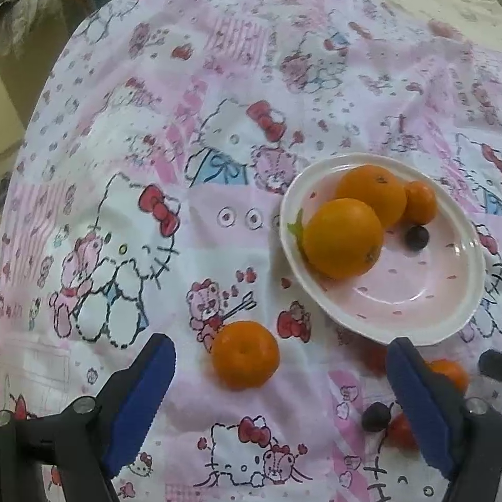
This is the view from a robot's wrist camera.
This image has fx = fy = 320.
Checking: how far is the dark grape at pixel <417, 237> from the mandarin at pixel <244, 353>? 19.7cm
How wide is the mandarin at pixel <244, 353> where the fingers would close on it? 4.5cm
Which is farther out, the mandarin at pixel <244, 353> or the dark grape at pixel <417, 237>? The dark grape
